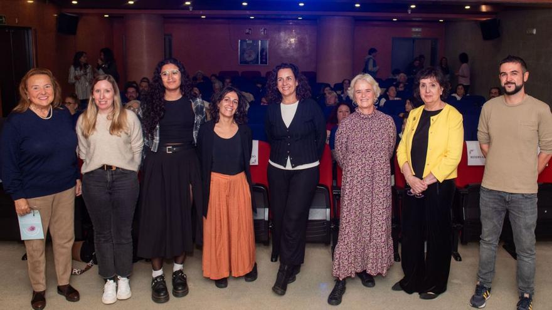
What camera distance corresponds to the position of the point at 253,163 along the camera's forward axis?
192 inches

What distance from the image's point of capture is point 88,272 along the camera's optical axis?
4109 millimetres

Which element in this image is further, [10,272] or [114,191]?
[10,272]

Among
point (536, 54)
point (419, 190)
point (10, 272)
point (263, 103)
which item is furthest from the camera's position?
point (536, 54)

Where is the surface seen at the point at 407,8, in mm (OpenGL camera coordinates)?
(3359, 3752, -13109)

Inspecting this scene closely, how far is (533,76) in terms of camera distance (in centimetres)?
1082

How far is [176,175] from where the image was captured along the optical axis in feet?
11.9

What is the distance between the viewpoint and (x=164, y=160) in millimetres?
3607

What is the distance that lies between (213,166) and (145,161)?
48 cm

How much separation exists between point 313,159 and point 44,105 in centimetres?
186

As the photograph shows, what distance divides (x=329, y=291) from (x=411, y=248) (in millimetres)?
678

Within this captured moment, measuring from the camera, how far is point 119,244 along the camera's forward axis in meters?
3.60

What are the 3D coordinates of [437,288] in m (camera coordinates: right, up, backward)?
(1.16, -0.96, -3.67)

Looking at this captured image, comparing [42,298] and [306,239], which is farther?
[306,239]

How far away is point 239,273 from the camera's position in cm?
384

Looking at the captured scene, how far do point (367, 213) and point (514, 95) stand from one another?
48.6 inches

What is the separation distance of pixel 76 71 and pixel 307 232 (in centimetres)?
758

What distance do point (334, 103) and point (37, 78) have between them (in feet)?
17.8

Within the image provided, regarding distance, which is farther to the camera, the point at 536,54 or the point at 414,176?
the point at 536,54

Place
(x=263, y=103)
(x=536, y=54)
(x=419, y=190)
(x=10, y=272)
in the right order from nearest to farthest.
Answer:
(x=419, y=190), (x=10, y=272), (x=263, y=103), (x=536, y=54)

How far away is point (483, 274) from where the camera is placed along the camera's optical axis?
3568 mm

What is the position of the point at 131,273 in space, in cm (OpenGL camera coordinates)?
(-105, -86, -374)

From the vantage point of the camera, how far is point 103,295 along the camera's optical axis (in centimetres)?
360
